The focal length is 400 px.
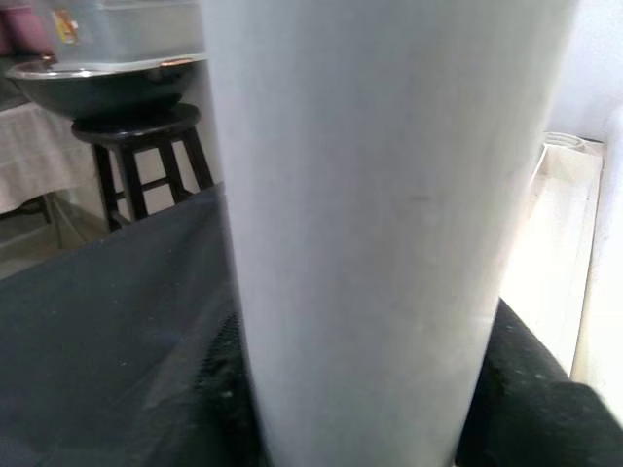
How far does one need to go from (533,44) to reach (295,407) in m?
0.055

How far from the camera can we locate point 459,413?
61 millimetres

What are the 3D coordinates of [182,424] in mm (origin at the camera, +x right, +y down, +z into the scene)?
(-19, 27, 55)

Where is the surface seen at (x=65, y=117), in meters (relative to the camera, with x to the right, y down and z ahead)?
(-0.485, -0.223, 0.760)

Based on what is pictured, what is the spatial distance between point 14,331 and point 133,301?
71 mm

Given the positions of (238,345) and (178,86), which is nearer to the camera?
(238,345)

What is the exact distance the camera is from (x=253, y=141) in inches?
1.95

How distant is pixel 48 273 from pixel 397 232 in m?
0.320

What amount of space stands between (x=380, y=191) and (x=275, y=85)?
0.058 feet

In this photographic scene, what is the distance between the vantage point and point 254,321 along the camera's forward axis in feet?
0.186

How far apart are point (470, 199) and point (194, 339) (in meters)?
0.047

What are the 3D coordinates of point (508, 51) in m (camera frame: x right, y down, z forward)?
(0.022, -0.020, 0.043)

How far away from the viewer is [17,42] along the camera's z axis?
860 mm

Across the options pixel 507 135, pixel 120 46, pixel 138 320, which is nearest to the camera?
pixel 507 135

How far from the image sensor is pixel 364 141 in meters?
0.047

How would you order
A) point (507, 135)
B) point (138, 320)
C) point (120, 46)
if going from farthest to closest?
1. point (120, 46)
2. point (138, 320)
3. point (507, 135)

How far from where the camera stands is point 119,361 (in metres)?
0.219

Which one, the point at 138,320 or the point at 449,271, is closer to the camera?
the point at 449,271

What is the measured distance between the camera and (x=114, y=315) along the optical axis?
0.820ft

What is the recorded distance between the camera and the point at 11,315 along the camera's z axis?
255 millimetres

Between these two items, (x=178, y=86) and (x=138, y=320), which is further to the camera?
(x=178, y=86)

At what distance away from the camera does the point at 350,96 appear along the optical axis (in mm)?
44
